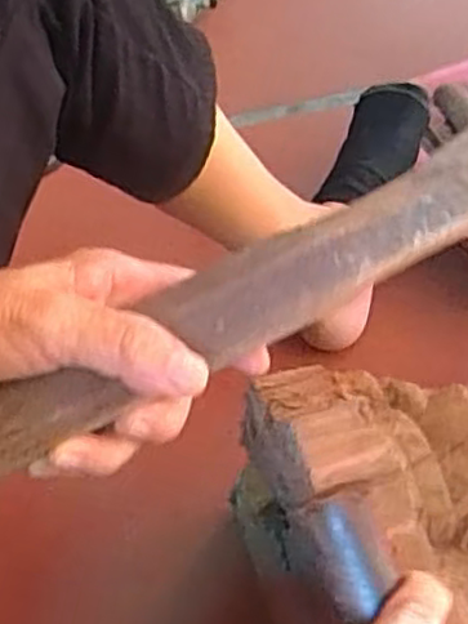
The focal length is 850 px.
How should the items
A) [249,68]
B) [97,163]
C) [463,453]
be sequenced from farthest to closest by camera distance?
[249,68]
[97,163]
[463,453]

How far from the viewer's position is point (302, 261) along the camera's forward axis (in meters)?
0.314

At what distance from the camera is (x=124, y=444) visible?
333mm

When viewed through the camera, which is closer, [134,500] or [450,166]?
[450,166]

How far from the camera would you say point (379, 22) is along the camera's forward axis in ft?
3.032

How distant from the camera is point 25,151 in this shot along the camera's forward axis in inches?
15.97

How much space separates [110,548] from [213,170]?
0.929 feet

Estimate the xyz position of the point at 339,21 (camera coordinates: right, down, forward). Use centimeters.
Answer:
(11.9, -32.8, 93.1)

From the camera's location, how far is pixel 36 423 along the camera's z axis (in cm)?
31.2

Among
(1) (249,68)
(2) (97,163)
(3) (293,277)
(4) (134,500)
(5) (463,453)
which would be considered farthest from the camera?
(1) (249,68)

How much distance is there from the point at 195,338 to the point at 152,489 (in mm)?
346

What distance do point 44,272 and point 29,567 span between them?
0.362 meters

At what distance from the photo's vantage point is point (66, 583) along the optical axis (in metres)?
0.612

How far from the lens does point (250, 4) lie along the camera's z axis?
3.089 ft

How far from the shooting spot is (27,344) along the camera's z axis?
29.9 cm

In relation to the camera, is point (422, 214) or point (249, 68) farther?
point (249, 68)

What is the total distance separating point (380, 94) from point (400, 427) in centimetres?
37.4

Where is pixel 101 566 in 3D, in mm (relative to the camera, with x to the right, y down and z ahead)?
(-94, 179, 619)

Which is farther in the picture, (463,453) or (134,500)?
(134,500)

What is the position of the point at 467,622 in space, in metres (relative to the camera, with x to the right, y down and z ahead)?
(0.097, 0.128, 0.368)

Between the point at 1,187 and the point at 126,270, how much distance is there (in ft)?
0.348

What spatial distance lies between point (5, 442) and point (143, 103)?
0.744 feet

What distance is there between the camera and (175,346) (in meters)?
0.303
